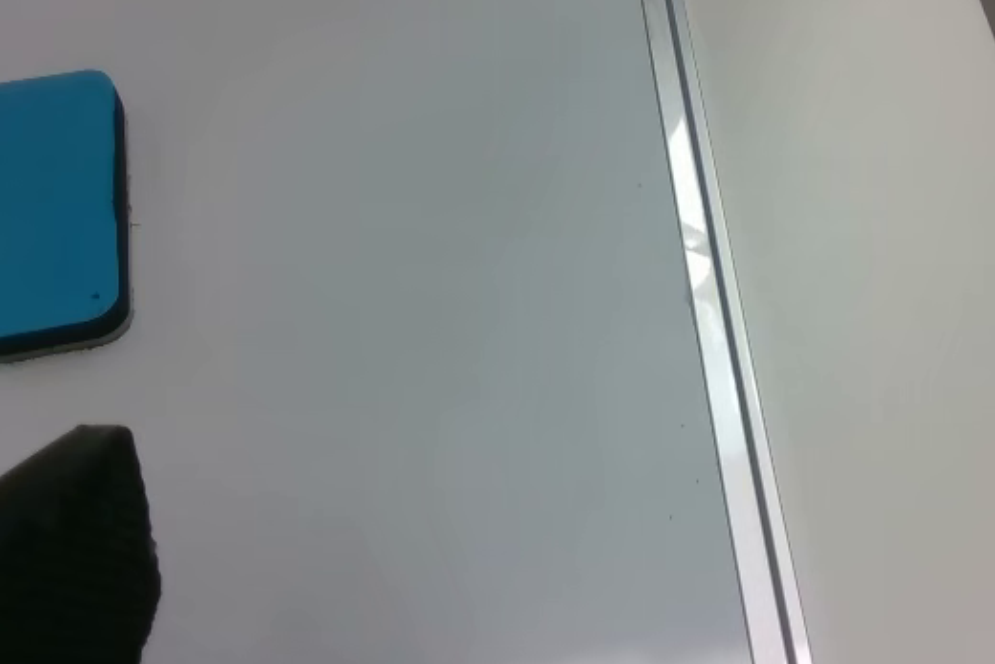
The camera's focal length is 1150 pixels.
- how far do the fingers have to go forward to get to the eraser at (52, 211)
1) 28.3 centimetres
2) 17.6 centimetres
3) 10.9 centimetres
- 1
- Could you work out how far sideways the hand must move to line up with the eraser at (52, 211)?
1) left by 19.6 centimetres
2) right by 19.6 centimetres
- 1
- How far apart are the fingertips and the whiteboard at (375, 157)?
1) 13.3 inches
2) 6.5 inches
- 1
